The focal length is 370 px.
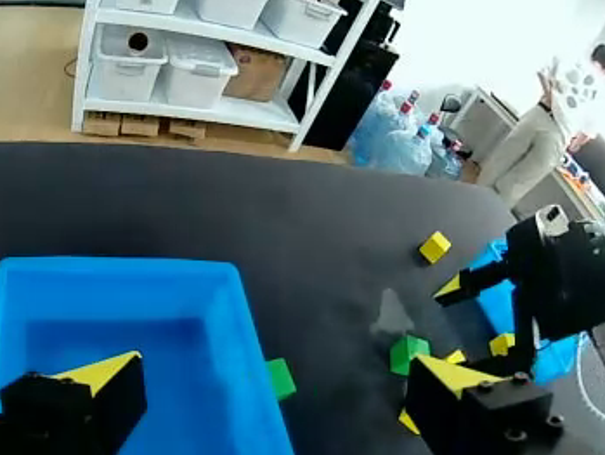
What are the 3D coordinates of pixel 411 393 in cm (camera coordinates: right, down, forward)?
(3.6, 5.4, 10.7)

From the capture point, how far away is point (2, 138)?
3.594 feet

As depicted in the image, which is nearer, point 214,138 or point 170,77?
point 170,77

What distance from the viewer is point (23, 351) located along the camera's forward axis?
7.63 inches

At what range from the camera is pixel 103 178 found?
13.45 inches

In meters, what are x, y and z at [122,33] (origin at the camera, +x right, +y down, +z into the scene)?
(-0.672, -0.740, 1.123)

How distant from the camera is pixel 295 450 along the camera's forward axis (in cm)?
25.2

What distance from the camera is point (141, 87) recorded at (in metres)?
1.331

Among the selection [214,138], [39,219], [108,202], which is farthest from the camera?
[214,138]

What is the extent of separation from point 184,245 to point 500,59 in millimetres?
3140

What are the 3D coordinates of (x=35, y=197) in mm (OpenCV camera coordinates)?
(-260, -30, 287)

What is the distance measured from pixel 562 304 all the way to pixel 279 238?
11.44 inches

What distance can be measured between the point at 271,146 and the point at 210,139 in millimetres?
329

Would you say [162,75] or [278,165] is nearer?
[278,165]

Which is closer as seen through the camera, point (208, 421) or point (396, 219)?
point (208, 421)

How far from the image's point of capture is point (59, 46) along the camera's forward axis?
5.399ft

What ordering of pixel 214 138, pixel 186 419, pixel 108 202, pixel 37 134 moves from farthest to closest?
pixel 214 138
pixel 37 134
pixel 108 202
pixel 186 419

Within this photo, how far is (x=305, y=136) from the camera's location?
193.0 centimetres

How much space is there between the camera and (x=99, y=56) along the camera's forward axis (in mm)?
1130

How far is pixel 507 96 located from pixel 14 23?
4.003 metres

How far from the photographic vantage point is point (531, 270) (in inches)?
9.87

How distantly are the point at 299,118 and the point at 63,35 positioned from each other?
1646 mm

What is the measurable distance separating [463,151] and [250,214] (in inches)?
83.33
